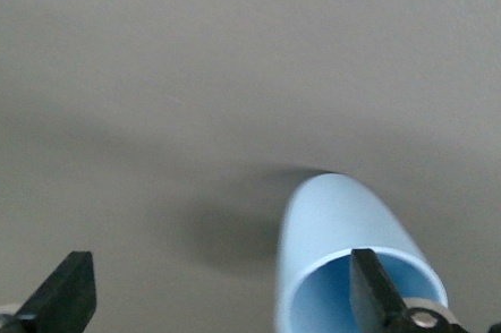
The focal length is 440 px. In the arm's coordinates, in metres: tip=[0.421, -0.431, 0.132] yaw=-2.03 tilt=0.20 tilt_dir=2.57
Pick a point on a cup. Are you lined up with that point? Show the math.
Cup: pixel (339, 255)
Where the gripper would land: (240, 148)
Gap right in the image ~ 0.048 m
Gap up in the image ~ -0.012 m
Image right, in the arm's axes = (cos(yaw), sin(yaw)) = (cos(-2.03), sin(-2.03)) = (-0.443, -0.896)
Image up, in the arm's axes = (-sin(yaw), cos(yaw)) = (0.896, -0.443)
Move = gap right * image right + gap up * image up = 0.048 * (-0.443, -0.896) + (-0.012) * (0.896, -0.443) = (-0.032, -0.038) m
New position = tip + move = (0.421, -0.431) + (-0.032, -0.038) = (0.389, -0.469) m
Distance to move = sqrt((-0.032)**2 + (-0.038)**2) = 0.050 m
Lined up (within 0.02 m)? 0.050 >= 0.02, so no
